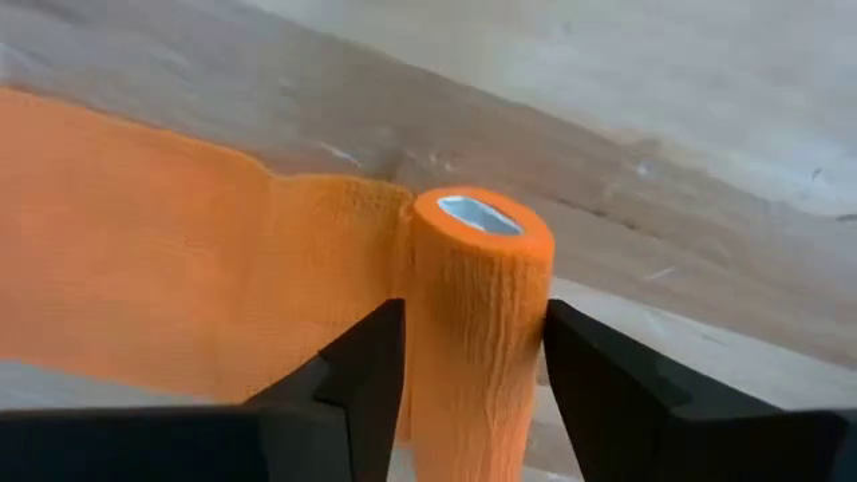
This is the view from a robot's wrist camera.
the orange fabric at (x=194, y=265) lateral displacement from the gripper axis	8.5 centimetres to the left.
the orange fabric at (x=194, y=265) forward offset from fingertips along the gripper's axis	2.7 centimetres.
